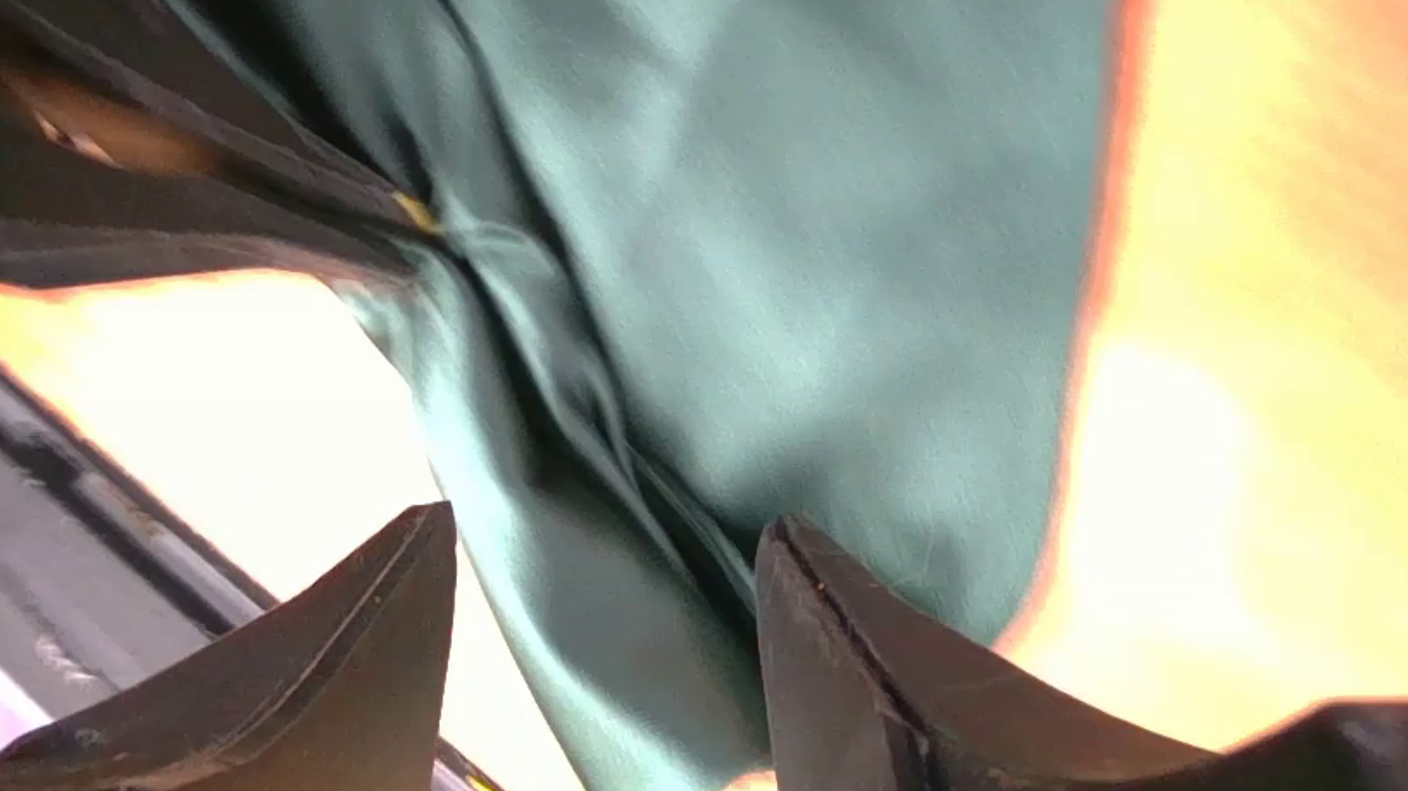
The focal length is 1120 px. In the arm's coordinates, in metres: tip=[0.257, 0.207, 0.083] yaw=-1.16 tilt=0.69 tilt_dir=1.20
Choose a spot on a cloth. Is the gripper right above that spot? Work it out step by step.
Cloth: at (691, 21)
Going straight down, the gripper lands at: (801, 356)
Gap right in the picture ≈ -0.024 m
Gap up in the picture ≈ 0.058 m
Picture right, in the arm's axes = (cos(yaw), sin(yaw)) = (cos(-1.16), sin(-1.16)) = (0.399, -0.917)
Picture up, in the arm's axes = (-sin(yaw), cos(yaw)) = (0.917, 0.399)
Move = gap right · picture right + gap up · picture up = -0.024 · (0.399, -0.917) + 0.058 · (0.917, 0.399) = (0.044, 0.045) m
Goal = tip + move = (0.257, 0.207) + (0.044, 0.045) = (0.301, 0.252) m
Length of the move = √(0.044² + 0.045²) = 0.063 m
Lined up (within 0.02 m)? 0.063 ≥ 0.02, so no
